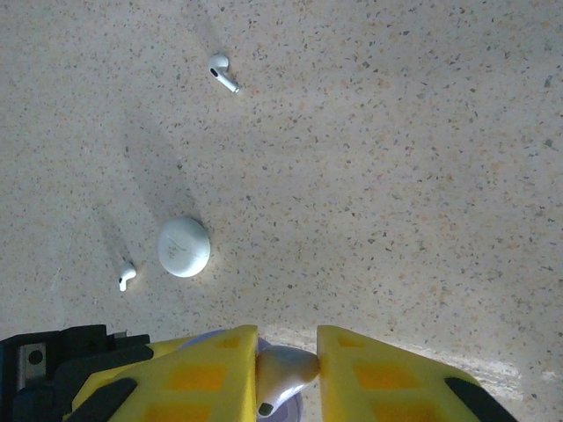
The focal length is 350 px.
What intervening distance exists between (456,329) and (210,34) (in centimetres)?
27.2

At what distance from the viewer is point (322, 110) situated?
23.4cm

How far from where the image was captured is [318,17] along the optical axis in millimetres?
228

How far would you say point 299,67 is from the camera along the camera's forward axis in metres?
0.237

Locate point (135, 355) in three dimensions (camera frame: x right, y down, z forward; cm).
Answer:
(-5.7, 5.5, 13.2)

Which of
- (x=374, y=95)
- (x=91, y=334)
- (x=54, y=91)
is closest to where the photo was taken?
(x=91, y=334)

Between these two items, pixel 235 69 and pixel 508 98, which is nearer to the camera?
pixel 508 98

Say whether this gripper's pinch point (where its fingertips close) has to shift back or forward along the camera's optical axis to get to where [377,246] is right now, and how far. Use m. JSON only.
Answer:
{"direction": "forward", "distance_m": 0.135}

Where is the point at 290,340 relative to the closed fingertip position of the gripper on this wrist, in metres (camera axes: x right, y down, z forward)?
(0.005, 0.062, 0.171)

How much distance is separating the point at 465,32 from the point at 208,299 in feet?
0.861

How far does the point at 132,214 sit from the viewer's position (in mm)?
322

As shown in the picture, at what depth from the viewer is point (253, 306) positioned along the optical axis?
0.902ft

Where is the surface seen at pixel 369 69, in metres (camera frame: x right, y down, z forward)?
(0.055, -0.093, 0.218)

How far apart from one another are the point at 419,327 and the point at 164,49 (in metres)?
0.290

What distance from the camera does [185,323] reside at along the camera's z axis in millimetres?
309

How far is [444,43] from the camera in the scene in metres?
0.198

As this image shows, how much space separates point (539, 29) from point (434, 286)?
0.498 ft

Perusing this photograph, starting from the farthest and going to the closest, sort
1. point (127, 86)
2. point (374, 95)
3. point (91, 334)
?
1. point (127, 86)
2. point (374, 95)
3. point (91, 334)

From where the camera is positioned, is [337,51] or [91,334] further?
[337,51]

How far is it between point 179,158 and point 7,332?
374mm

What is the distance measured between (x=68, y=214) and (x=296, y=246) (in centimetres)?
26.6

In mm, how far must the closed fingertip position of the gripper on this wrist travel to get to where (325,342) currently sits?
18

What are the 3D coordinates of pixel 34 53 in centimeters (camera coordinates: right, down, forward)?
(-26.2, -17.0, 35.9)

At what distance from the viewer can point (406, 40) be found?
0.678 ft

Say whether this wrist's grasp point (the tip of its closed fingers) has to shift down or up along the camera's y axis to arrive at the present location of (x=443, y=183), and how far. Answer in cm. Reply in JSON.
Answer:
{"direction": "up", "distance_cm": 5.3}

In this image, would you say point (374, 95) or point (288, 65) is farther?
point (288, 65)

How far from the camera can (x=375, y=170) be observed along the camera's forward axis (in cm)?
22.3
